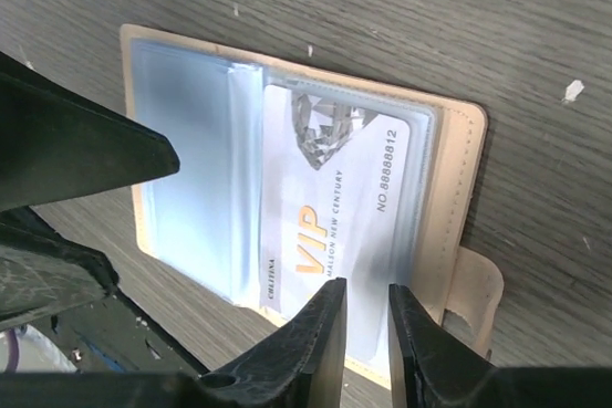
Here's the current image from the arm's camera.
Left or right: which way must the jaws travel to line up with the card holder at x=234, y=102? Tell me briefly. From what I can see, left.
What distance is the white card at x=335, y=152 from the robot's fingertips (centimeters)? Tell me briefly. 4.5 cm.
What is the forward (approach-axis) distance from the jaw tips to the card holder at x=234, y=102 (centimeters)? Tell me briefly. Around 5.9 cm forward.
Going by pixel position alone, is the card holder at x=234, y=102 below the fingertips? No.
